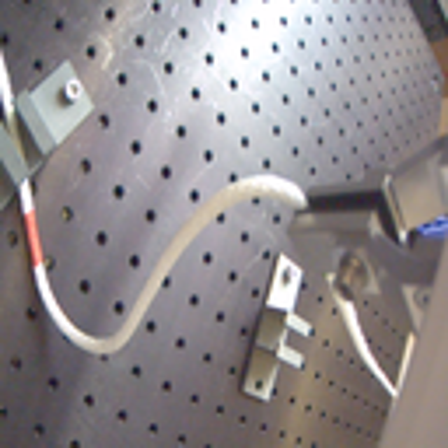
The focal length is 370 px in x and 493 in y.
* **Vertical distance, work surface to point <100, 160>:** 0.0 centimeters
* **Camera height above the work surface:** 22.4 centimeters
